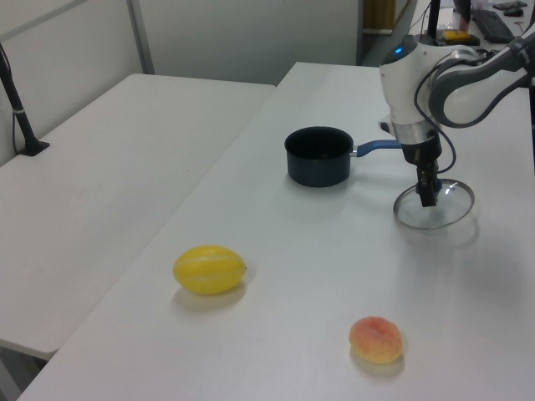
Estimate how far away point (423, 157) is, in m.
1.011
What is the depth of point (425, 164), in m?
1.020
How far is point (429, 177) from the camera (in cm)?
103.8
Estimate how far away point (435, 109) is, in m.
0.863
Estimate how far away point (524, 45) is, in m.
0.785
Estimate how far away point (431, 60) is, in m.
0.910
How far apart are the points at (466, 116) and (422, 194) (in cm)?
23.4
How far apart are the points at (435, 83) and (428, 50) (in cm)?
8.2
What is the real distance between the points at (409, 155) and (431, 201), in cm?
12.4
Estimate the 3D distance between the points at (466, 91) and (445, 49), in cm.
13.1
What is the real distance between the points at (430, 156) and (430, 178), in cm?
5.5
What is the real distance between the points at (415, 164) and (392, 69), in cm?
21.3
